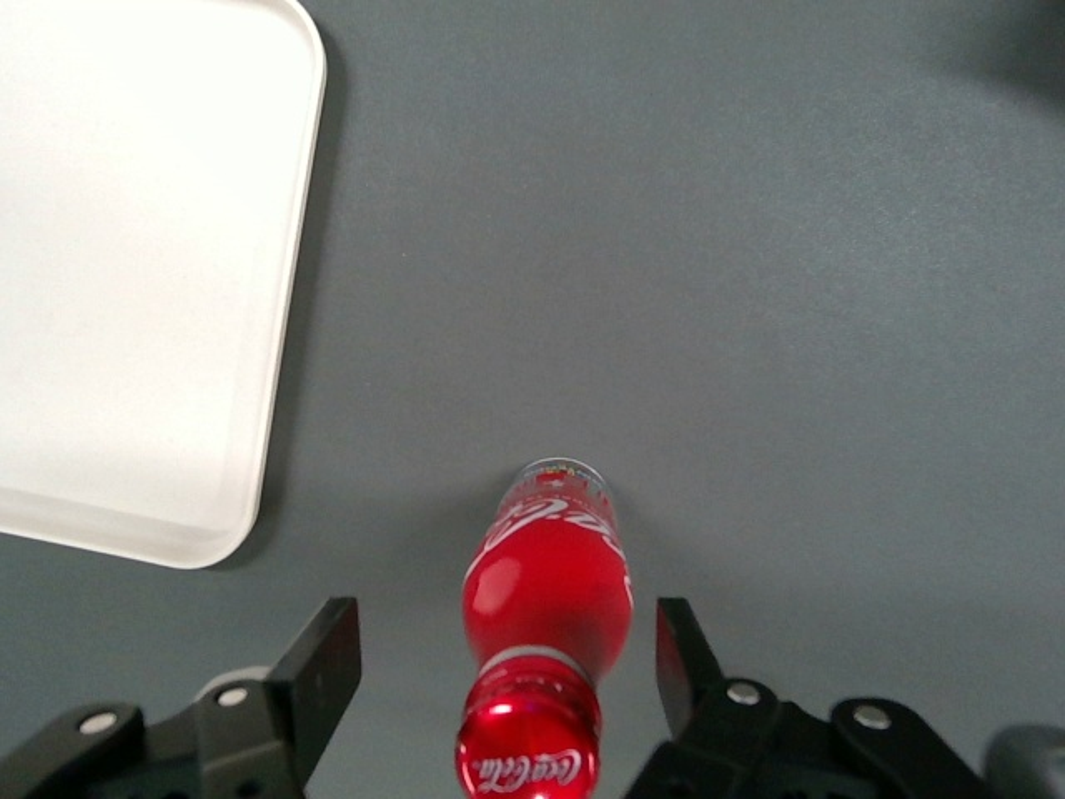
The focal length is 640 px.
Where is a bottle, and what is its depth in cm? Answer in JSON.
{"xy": [544, 590], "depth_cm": 16.8}
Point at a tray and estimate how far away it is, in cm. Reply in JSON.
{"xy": [160, 117], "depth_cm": 29.3}
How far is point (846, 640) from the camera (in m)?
0.304
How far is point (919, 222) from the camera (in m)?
0.286
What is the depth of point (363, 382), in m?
0.302
